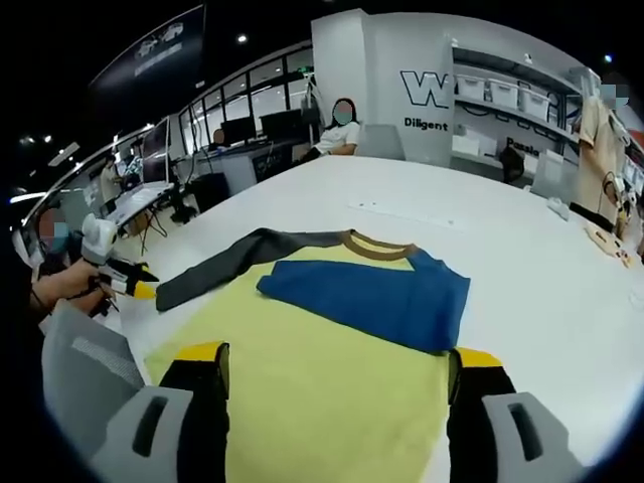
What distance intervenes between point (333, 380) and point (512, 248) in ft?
1.464

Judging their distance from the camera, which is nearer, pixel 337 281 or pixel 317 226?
pixel 337 281

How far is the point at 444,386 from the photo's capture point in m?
0.168

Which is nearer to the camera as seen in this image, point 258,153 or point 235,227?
point 235,227

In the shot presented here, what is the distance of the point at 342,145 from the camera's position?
175.8cm

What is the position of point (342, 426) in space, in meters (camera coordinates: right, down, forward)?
(0.008, 0.167, 0.152)

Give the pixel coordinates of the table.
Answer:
(523, 282)

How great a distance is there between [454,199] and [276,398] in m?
0.644

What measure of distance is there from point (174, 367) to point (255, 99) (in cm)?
466.4

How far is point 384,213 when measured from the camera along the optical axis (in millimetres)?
488

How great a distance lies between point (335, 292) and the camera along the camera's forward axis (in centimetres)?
29.4

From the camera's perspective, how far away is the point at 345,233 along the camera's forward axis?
411mm

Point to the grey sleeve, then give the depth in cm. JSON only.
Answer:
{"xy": [226, 263], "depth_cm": 36.8}

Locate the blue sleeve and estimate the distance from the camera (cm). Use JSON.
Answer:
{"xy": [367, 297], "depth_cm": 28.2}

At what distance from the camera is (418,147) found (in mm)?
2219

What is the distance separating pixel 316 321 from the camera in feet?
0.854

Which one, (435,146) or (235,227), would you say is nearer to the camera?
(235,227)

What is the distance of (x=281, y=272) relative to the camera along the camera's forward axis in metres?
0.334

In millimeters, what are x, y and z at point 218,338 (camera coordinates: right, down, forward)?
(-155, 117, 238)

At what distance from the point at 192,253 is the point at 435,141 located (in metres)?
2.624
